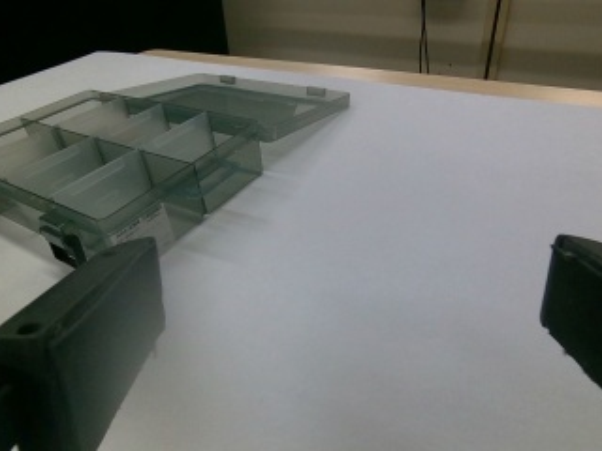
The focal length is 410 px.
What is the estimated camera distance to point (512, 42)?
1.327 metres

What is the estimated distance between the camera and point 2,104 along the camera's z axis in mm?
488

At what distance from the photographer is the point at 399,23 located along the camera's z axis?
4.658 ft

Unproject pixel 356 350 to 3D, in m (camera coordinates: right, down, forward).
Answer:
(0.024, 0.055, 0.178)

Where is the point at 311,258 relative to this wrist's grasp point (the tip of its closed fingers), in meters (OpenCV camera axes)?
(-0.007, 0.012, 0.115)

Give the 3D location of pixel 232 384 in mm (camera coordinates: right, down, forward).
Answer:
(-28, 66, 171)

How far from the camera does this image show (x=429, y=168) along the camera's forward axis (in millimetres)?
290

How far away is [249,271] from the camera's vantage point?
224mm

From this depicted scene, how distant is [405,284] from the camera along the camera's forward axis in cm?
20.5

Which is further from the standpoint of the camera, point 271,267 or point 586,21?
point 586,21

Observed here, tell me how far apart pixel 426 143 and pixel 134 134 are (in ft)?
0.734

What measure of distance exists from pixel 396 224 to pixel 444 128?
0.139 meters

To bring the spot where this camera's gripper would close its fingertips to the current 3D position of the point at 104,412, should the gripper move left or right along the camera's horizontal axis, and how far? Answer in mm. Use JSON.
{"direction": "left", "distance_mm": 46}

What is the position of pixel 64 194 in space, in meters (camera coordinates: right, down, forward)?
(-0.130, -0.017, 0.230)

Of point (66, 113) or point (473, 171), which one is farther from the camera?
point (66, 113)

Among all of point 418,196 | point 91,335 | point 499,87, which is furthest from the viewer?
point 499,87

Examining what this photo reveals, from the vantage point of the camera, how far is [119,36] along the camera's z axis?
43.02 inches

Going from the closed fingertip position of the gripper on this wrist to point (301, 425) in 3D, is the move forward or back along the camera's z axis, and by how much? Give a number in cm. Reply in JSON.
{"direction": "forward", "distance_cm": 4.1}

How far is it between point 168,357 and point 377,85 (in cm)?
35.2

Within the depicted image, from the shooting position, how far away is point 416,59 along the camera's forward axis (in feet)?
4.800

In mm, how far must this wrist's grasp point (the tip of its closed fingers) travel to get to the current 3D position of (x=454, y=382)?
89

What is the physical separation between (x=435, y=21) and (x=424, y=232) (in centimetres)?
140.0

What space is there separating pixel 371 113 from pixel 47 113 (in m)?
0.276

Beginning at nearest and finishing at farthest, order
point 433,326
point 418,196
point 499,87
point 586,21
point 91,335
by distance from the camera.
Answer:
1. point 91,335
2. point 433,326
3. point 418,196
4. point 499,87
5. point 586,21

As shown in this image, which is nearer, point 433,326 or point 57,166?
point 433,326

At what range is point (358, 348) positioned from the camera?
0.178 m

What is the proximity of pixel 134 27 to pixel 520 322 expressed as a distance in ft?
4.053
